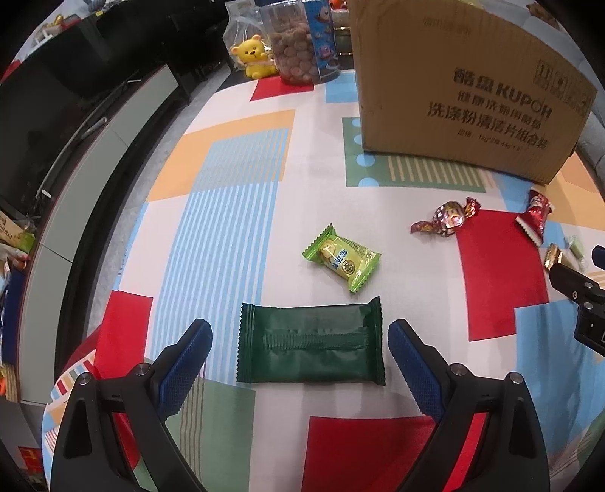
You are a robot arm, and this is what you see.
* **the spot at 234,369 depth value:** 0.142 metres.
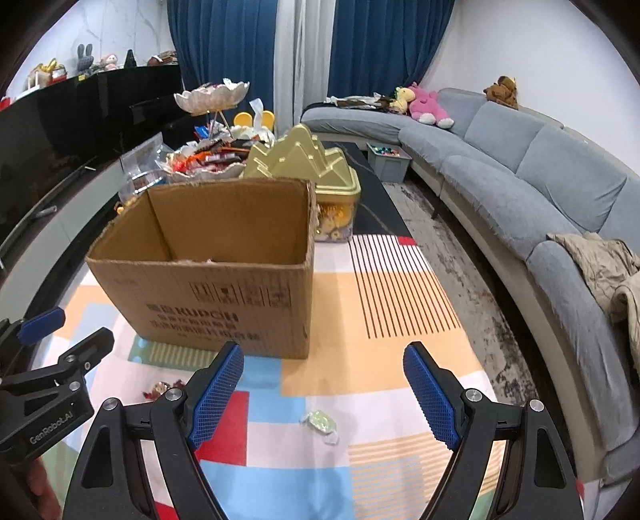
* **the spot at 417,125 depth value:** 1.590 metres.
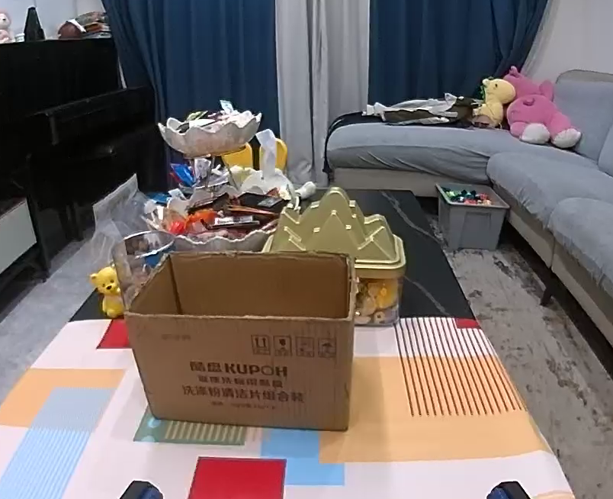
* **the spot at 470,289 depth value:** 1.629 metres.
